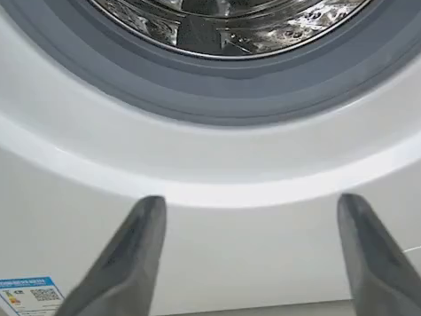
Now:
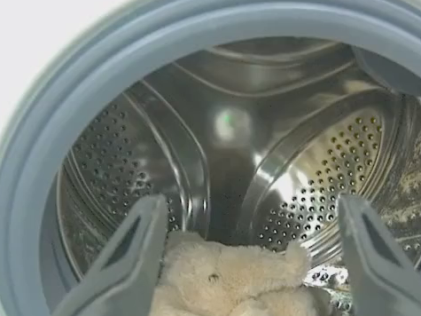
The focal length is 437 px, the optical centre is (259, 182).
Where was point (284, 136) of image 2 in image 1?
out of view
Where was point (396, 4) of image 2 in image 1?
out of view
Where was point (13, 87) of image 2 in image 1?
out of view
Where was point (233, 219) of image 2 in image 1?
out of view
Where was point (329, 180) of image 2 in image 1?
out of view
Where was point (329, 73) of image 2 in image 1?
out of view
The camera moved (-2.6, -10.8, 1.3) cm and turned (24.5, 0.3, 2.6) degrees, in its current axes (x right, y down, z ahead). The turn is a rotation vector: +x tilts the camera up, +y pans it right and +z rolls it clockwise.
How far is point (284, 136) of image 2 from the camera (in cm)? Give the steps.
Same point in image 1: out of view, so can't triangulate
Estimated depth ≈ 66.5 cm
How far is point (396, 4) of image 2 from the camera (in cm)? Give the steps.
Same point in image 1: out of view, so can't triangulate
Estimated depth ≈ 23.1 cm
